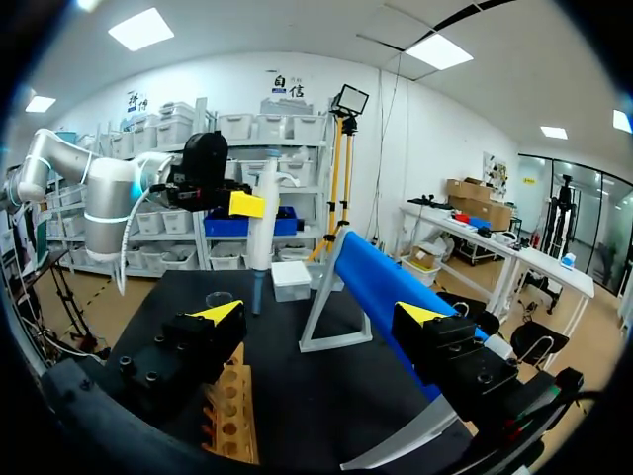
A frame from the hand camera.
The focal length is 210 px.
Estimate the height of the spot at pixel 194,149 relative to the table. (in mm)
It's 393 mm up.

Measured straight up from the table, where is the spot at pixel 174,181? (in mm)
Its height is 350 mm.

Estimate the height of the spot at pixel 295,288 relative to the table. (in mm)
Its height is 42 mm.

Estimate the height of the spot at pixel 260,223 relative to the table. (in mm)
Its height is 298 mm.

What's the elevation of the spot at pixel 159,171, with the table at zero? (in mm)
It's 368 mm up.

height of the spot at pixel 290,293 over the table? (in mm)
It's 26 mm up.

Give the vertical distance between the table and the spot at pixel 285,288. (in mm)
It's 45 mm up.

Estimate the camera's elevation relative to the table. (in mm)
It's 363 mm up.

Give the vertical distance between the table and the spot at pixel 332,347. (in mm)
Its height is 0 mm.

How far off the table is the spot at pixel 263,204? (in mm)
It's 322 mm up.

